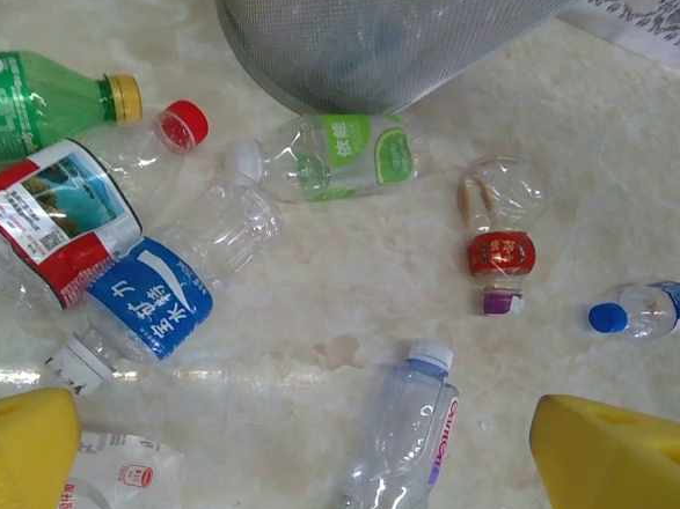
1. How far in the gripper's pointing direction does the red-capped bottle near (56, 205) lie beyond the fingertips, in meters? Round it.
The axial distance from the jaws to the red-capped bottle near (56, 205) is 0.16 m.
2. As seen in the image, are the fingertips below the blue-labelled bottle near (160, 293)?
Yes.
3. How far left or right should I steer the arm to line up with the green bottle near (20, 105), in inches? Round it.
Compared with the fingertips, the green bottle near (20, 105) sits off to the side by 6 in to the left.
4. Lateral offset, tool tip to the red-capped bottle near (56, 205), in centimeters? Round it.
The horizontal offset in the image from the tool tip to the red-capped bottle near (56, 205) is 13 cm to the left.
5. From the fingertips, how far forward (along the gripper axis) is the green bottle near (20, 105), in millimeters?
In the gripper's forward direction, the gap from the tips to the green bottle near (20, 105) measures 187 mm.
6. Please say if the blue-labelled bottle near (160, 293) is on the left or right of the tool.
With respect to the fingers, the blue-labelled bottle near (160, 293) is located on the left.
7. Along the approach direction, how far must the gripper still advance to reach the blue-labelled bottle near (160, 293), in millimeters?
Along where the gripper points, the separation between its tips and the blue-labelled bottle near (160, 293) is 145 mm.
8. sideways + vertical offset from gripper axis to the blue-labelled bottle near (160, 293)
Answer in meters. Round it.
The in-plane displacement from the gripper axis to the blue-labelled bottle near (160, 293) amounts to 0.08 m to the left and 0.06 m down.
